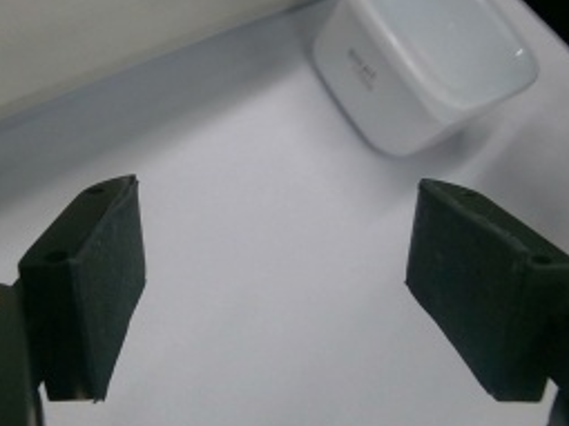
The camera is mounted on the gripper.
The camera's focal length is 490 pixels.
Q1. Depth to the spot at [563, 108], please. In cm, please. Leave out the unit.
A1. 46.5

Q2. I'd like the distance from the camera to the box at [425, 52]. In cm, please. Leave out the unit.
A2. 28.5

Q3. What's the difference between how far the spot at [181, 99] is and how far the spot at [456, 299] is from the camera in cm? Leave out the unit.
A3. 18.4

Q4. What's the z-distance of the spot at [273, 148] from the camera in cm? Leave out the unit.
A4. 29.4

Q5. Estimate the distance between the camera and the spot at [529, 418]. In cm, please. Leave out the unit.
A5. 28.7

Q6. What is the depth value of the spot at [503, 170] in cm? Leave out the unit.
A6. 38.3

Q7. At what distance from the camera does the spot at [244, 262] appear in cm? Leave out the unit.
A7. 25.0

